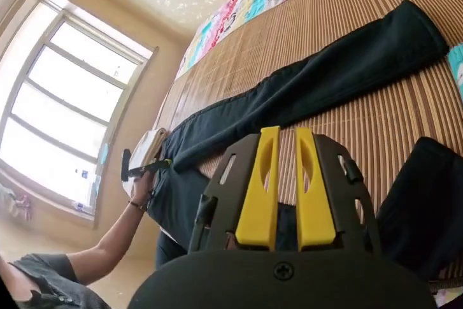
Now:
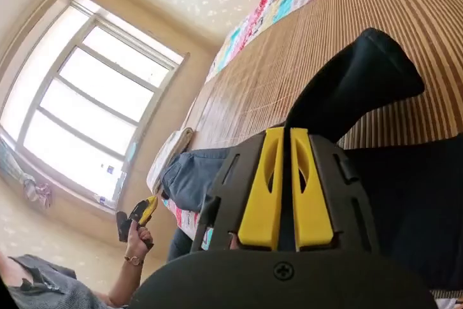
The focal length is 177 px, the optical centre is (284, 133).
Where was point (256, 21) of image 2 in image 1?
[229, 16]
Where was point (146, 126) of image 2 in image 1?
[117, 126]
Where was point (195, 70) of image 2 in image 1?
[164, 65]
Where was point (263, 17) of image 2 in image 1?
[235, 13]
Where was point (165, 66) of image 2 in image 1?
[134, 61]
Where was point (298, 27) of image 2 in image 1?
[272, 28]
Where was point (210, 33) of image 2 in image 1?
[179, 26]
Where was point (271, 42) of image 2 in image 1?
[245, 41]
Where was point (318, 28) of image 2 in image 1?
[293, 32]
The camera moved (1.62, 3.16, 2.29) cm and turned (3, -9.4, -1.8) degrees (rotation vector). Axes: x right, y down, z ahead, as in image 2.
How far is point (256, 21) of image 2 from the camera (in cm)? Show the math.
Same point in image 1: (229, 16)
Lens distortion: too large to triangulate
Depth ~ 112.6 cm
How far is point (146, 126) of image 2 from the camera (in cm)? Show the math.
Same point in image 1: (117, 126)
Lens distortion: too large to triangulate
Depth ~ 151.5 cm
